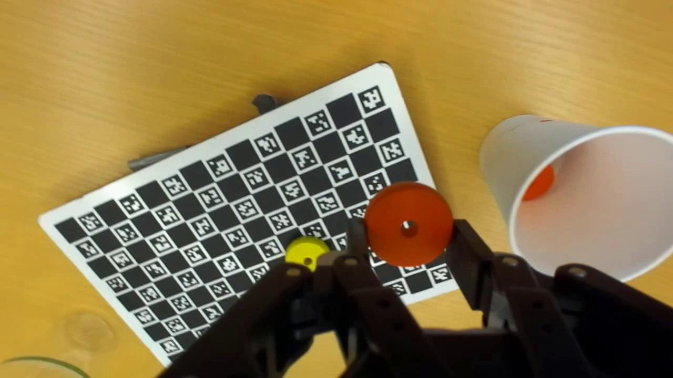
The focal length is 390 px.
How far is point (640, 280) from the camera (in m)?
0.323
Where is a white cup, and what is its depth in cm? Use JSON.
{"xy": [597, 223], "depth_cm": 23.4}
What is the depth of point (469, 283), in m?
0.143
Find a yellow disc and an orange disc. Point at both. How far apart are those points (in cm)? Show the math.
Yellow disc: at (307, 247), depth ~ 30.2 cm
Orange disc: at (407, 214), depth ~ 16.0 cm
Gap in the image plane ~ 6.3 cm
Depth gap = 30.2 - 16.0 = 14.2 cm
Straight-line distance = sqrt(gap in the image plane**2 + depth gap**2) = sqrt(6.3**2 + 14.2**2) = 15.5 cm
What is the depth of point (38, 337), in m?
0.383
